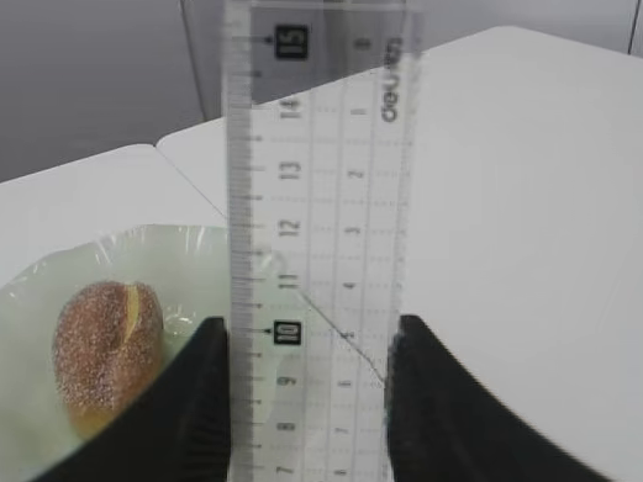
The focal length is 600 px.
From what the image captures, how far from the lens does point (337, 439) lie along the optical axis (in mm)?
122

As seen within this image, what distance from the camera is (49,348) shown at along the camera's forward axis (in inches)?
16.03

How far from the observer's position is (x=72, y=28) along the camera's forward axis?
990 millimetres

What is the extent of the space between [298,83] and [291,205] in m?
0.021

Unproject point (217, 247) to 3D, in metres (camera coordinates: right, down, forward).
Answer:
(-0.076, 0.004, 0.445)

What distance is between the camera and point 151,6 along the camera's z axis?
3.398 feet

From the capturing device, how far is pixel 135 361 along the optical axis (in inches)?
13.98

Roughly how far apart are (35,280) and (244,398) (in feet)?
1.172

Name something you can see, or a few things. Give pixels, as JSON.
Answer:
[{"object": "clear ruler", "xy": [317, 268]}]

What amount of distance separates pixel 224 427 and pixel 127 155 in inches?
24.98

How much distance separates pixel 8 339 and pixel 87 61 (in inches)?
30.01

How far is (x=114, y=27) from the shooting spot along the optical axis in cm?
102.0

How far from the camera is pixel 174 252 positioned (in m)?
0.450

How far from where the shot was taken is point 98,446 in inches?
3.03

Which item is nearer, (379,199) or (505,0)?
(379,199)

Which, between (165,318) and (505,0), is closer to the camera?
(165,318)

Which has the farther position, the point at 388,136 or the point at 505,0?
the point at 505,0

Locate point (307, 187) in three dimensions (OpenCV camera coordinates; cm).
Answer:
(-0.2, -0.9, 10.3)
